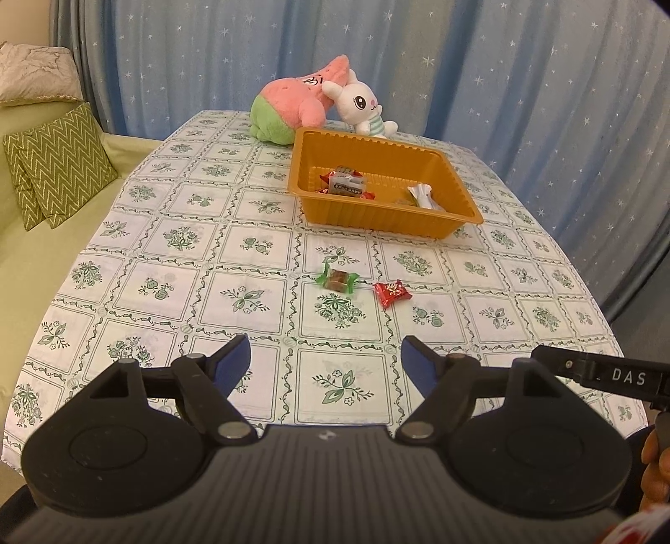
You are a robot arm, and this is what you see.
Q1. Which is at a greater distance from the camera, pixel (x=465, y=23) or pixel (x=161, y=302)?
A1. pixel (x=465, y=23)

Q2. Could you check which is nearer to the camera, pixel (x=150, y=339) or pixel (x=132, y=378)?
A2. pixel (x=132, y=378)

Q3. What's the straight distance from pixel (x=464, y=255) over to pixel (x=132, y=378)? (Unit: cm) Leave out the unit.
A3. 44.8

Q4. please estimate depth for pixel (x=464, y=255)
(Unit: cm) Leave out the unit.
A4. 43.4

Q5. Is pixel (x=212, y=400) at a shallower depth than pixel (x=325, y=32)? Reply YES or NO.
A5. YES

Q6. Report the point-to-point distance between pixel (x=325, y=32) and pixel (x=212, y=400). (Unit: cm) Leave out the unit.
A6. 96.4

